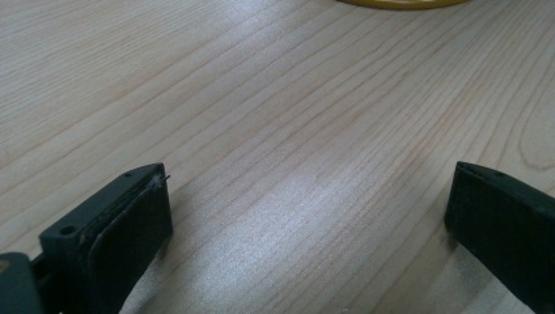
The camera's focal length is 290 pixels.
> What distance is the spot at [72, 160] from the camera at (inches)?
About 4.3 in from the camera.
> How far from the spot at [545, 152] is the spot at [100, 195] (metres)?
My estimate is 0.150 m.
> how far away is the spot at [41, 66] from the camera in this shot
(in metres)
Roughly 0.130 m from the viewpoint.
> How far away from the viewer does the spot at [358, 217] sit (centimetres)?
I'd say 9.8 cm.
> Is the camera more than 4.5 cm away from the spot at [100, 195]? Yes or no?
yes
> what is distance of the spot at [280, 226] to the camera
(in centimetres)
Roughly 9.7 cm from the viewpoint.
